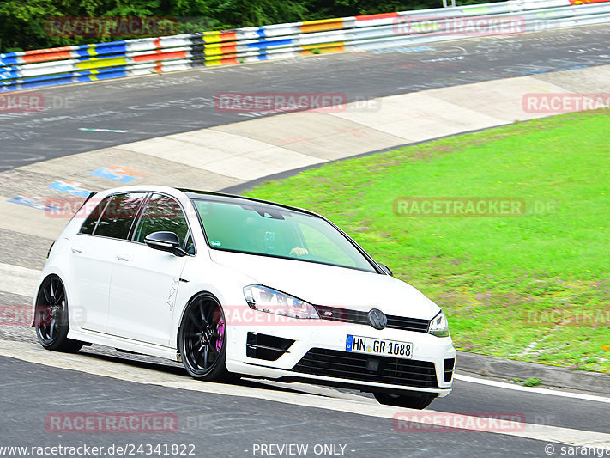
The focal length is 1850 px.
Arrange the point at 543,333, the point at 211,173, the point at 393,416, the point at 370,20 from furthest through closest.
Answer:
the point at 370,20, the point at 211,173, the point at 543,333, the point at 393,416

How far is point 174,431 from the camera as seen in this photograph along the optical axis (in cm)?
1059

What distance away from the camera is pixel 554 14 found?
230 ft

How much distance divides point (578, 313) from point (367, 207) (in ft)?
37.8

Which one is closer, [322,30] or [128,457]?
[128,457]

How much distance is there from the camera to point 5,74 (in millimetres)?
52412

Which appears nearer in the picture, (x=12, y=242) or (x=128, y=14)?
(x=12, y=242)

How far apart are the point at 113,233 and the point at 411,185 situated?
18.0m

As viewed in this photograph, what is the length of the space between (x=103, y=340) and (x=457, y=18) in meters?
52.2

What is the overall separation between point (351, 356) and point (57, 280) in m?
5.27

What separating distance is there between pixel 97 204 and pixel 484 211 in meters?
13.5

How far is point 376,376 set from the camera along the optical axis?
13580 millimetres

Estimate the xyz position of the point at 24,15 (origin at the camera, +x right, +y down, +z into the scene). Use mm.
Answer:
(-9431, -7152, 62222)

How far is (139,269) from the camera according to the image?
15.6 metres

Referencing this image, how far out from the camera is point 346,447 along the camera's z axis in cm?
1016

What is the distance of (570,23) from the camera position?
70468 millimetres

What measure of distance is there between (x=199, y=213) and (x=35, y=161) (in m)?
22.8

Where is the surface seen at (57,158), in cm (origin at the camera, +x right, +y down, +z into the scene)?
(-515, -146, 3848)

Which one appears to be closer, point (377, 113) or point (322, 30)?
point (377, 113)

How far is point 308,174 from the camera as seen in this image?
3813cm

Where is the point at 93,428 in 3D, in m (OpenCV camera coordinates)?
(-1.23, 1.15, 10.73)

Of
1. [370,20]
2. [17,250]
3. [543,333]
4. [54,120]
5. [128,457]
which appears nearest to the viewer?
[128,457]

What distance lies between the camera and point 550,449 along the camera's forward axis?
10.4 meters
